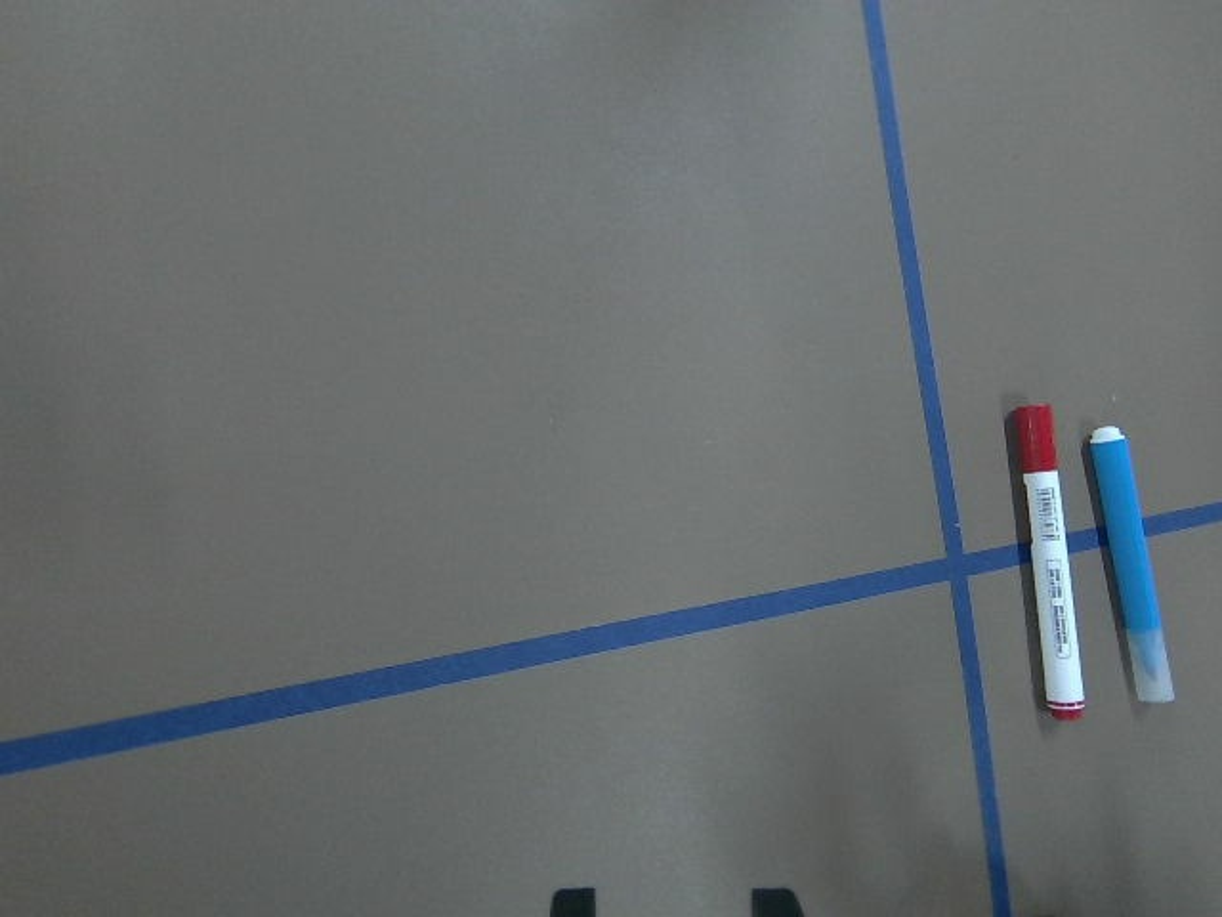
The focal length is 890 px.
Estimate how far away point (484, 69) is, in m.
0.332
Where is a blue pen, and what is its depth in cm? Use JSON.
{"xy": [1110, 447], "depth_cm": 41.9}
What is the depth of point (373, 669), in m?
0.304
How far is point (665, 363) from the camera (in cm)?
35.1
